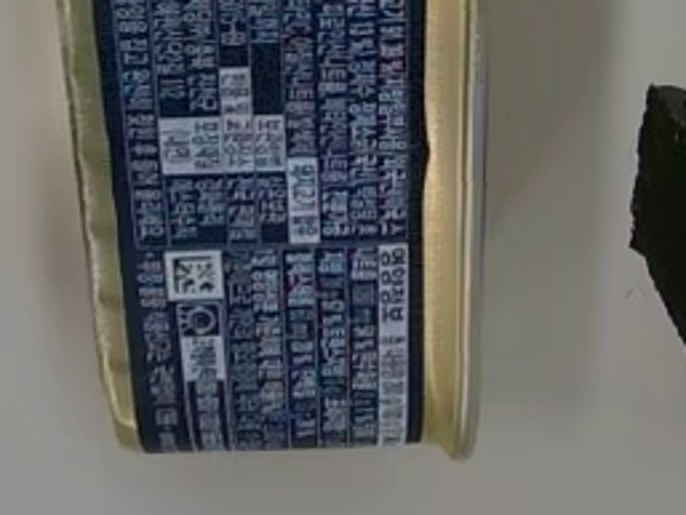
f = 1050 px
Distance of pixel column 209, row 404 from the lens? approximately 14.8 centimeters
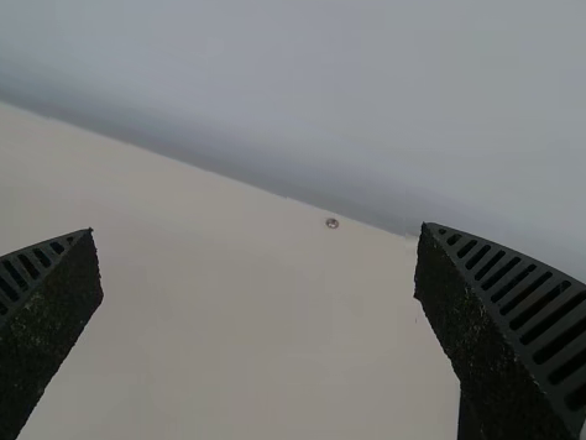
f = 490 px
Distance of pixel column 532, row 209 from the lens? approximately 53.9 centimeters
